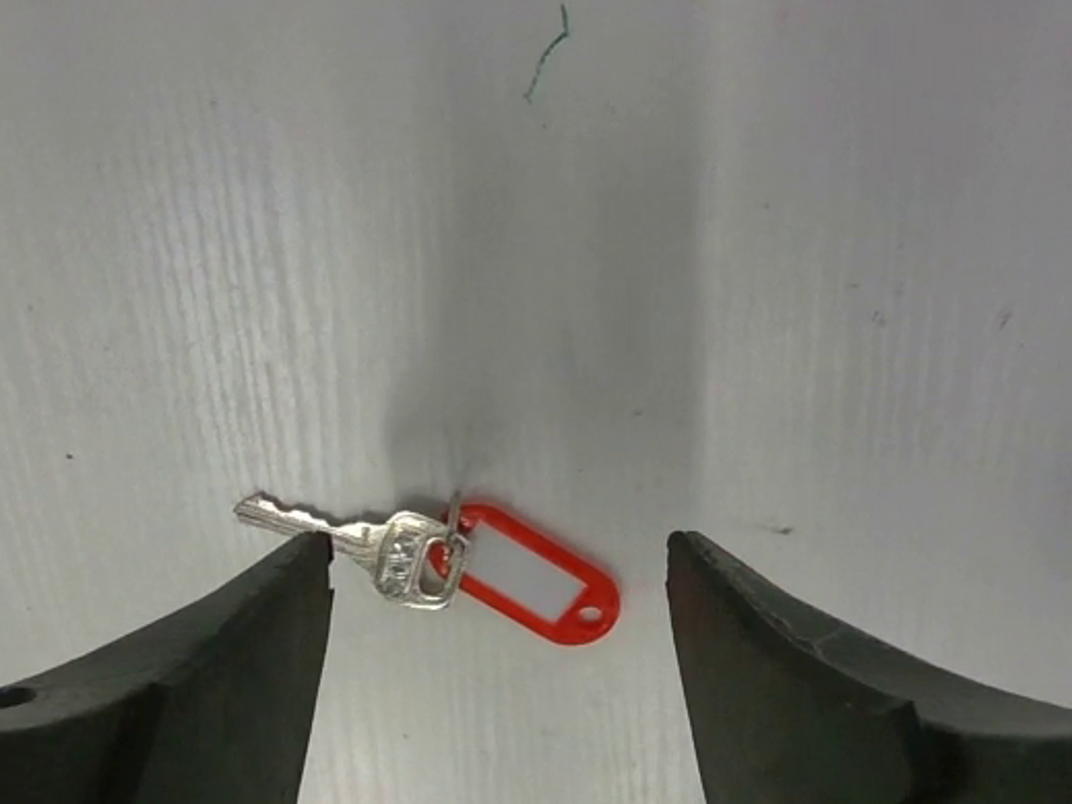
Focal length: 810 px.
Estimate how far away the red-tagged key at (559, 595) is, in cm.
19.4
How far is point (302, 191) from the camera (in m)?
0.155
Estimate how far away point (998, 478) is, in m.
0.177
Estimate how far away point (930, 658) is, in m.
0.195
